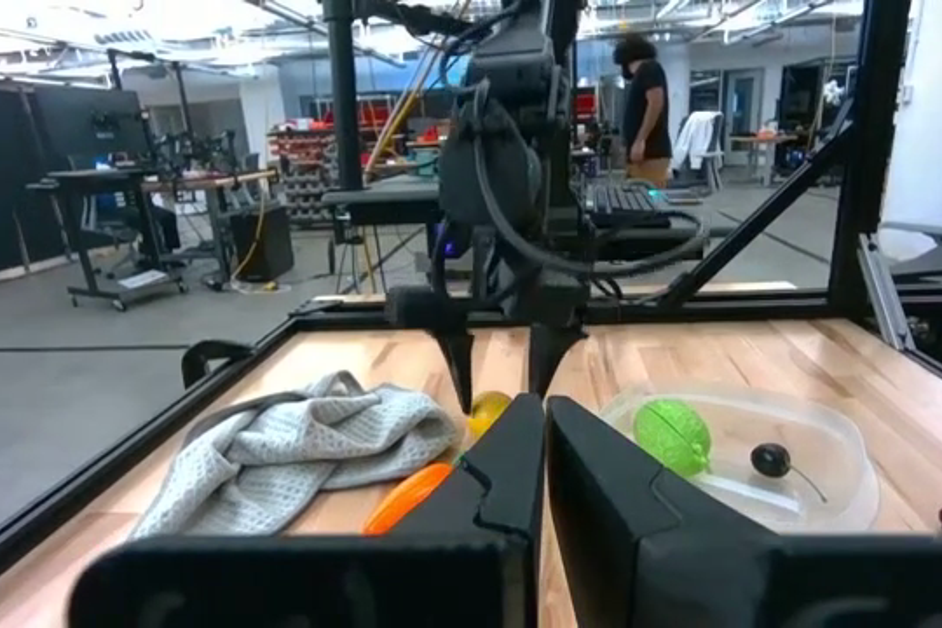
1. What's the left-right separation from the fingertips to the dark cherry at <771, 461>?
Right 7.3 in
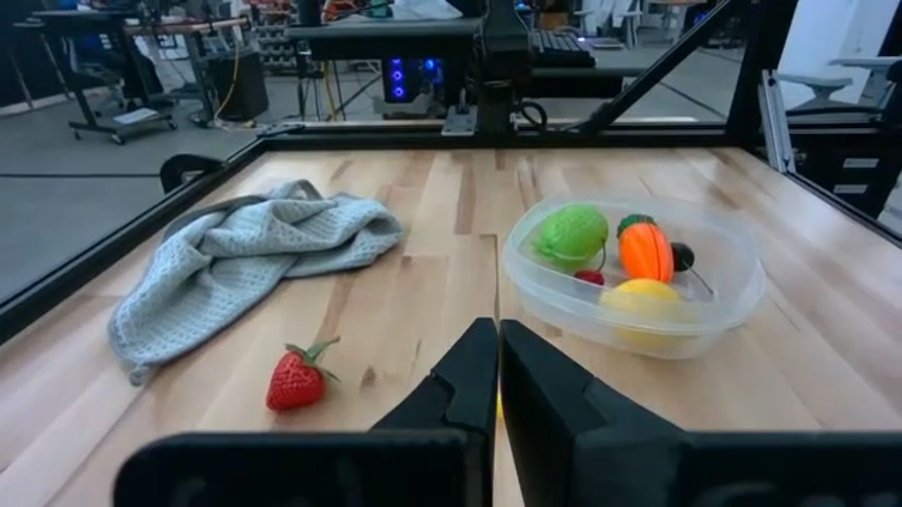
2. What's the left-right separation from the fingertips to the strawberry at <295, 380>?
Left 4.1 in
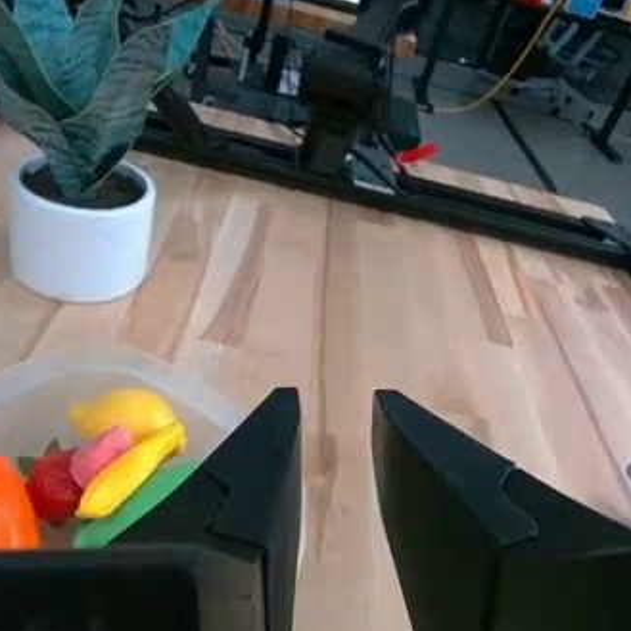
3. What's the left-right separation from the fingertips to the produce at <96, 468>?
Left 3.8 in
